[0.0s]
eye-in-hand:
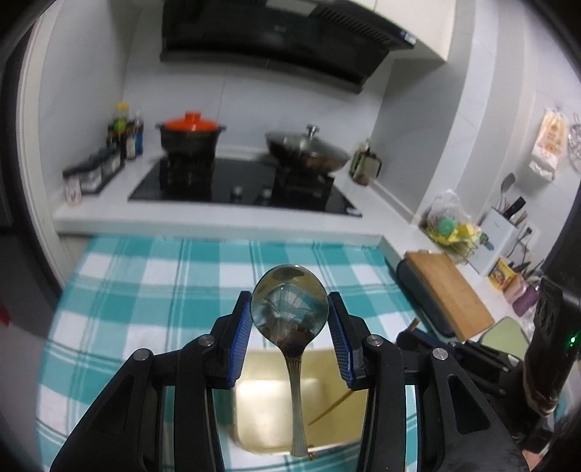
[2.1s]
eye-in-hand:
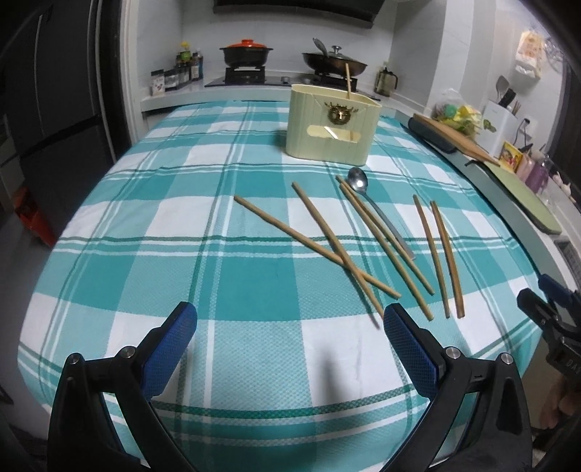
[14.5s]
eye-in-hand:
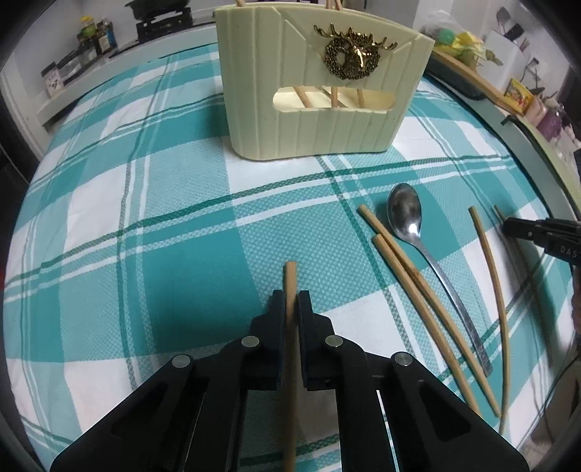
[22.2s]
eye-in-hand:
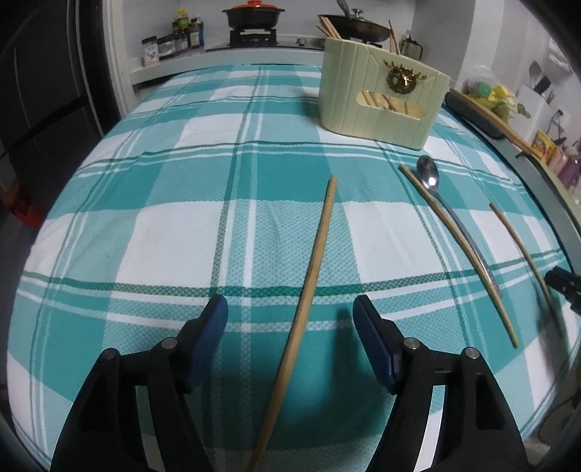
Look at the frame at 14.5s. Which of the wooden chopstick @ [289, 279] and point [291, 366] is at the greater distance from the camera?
wooden chopstick @ [289, 279]
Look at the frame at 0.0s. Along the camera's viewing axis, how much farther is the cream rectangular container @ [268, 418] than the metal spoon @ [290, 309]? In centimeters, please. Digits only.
14.9
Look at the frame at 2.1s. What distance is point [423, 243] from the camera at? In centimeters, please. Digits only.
26.4
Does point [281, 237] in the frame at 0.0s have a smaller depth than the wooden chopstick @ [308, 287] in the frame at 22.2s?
nope
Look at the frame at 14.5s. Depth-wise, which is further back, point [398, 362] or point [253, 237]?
point [253, 237]
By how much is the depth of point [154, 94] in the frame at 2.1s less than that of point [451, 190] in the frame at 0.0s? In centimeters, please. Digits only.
10.0
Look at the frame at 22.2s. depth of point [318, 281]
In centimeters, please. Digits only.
14.0
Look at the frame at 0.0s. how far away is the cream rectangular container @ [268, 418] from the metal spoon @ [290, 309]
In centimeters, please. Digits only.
27.6
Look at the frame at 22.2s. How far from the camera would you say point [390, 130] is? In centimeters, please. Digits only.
24.5
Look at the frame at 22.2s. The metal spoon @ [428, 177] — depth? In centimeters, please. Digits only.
20.2
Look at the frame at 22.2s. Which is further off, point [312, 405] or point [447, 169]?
point [447, 169]
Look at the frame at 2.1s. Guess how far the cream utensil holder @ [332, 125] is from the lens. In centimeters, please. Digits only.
33.9
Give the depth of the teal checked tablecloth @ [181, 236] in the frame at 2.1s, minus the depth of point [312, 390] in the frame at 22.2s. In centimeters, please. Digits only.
13.3
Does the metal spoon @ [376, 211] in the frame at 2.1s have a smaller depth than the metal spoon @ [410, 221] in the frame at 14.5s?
nope
